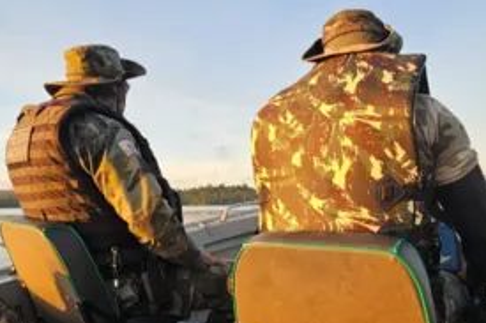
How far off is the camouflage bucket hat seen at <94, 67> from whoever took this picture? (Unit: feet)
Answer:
6.2
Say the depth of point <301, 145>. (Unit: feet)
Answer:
4.2
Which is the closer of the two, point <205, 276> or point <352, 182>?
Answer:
point <352, 182>
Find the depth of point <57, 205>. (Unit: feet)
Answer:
5.7
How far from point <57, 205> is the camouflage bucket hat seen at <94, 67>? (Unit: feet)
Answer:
1.6
